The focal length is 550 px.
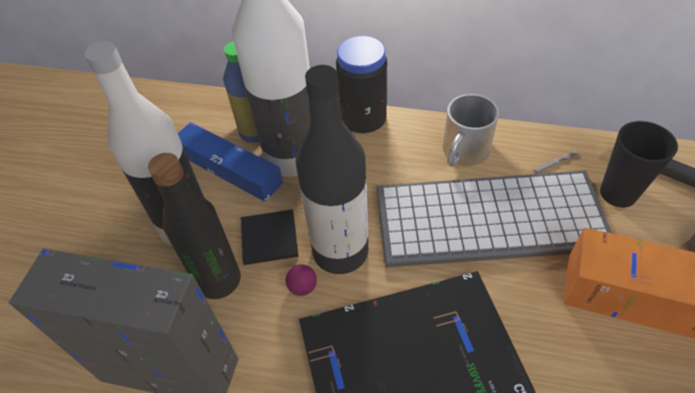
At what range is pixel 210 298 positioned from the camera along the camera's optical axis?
27.88 inches

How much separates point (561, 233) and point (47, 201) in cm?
73.3

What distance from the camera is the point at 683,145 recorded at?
0.828 m

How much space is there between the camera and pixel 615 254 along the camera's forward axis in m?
0.641

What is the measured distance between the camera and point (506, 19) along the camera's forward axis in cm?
98.1

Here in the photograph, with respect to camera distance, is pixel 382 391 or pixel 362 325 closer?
pixel 382 391

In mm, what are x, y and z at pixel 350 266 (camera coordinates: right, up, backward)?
(4, -90, -711)

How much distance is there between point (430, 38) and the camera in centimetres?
104.7

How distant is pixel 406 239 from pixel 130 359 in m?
0.360

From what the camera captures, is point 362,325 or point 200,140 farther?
point 200,140

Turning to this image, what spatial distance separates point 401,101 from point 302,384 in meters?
0.713

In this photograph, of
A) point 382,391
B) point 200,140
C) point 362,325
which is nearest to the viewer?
point 382,391

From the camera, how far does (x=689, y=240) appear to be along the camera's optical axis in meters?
0.719

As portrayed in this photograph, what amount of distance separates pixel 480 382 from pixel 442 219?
22.0cm

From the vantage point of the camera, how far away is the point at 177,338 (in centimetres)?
48.5

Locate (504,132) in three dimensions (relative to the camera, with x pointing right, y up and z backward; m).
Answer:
(0.245, 0.100, -0.862)

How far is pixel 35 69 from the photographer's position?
101.4 centimetres

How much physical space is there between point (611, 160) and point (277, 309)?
0.475 m

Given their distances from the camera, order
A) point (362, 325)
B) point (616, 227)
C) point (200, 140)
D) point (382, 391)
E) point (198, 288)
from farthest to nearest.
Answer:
point (200, 140)
point (616, 227)
point (362, 325)
point (382, 391)
point (198, 288)

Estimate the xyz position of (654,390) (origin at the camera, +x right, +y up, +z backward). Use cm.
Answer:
(34.0, -21.6, -61.3)

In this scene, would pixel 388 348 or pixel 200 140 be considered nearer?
pixel 388 348

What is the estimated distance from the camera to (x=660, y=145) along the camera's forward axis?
0.715 meters

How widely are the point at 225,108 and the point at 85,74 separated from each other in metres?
0.289
